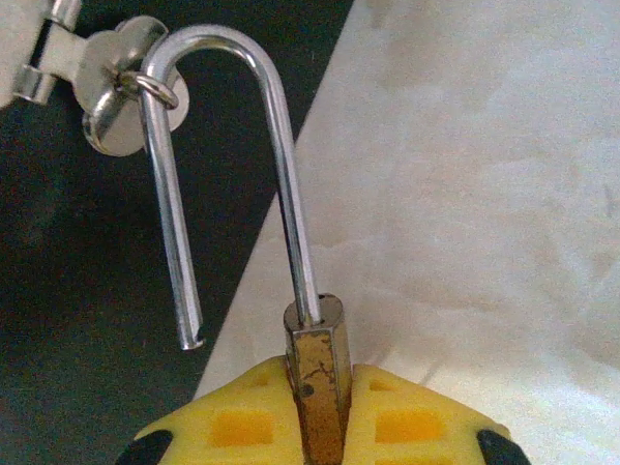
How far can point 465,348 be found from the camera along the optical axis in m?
0.094

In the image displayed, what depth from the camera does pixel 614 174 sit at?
85 millimetres

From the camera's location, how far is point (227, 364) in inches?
4.77

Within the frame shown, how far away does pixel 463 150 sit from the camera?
0.099 metres

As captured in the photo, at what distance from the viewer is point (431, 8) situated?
4.18 inches

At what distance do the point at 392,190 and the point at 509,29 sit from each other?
0.155 ft

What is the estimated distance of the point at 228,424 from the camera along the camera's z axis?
6.9cm

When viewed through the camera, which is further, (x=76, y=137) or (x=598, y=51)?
(x=598, y=51)

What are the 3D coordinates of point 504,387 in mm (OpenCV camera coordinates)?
(43, 35, 89)

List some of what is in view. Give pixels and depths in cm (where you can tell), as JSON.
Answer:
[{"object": "pale desk", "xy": [498, 189], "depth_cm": 9.5}, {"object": "padlock", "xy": [314, 359], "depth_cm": 7.6}, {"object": "silver clasp", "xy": [111, 94], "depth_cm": 6.7}, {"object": "dark box", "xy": [86, 292]}]

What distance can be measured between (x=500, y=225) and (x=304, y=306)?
0.165 feet

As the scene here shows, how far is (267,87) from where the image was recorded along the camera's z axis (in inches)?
2.90

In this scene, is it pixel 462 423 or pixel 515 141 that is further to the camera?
pixel 515 141

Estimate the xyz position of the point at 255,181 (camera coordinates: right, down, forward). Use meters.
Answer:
(-0.015, -0.014, 0.110)

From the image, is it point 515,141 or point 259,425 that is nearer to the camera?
point 259,425

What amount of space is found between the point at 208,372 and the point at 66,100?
87mm

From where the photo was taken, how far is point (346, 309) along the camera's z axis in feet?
0.352

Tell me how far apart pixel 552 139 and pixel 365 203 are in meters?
0.045
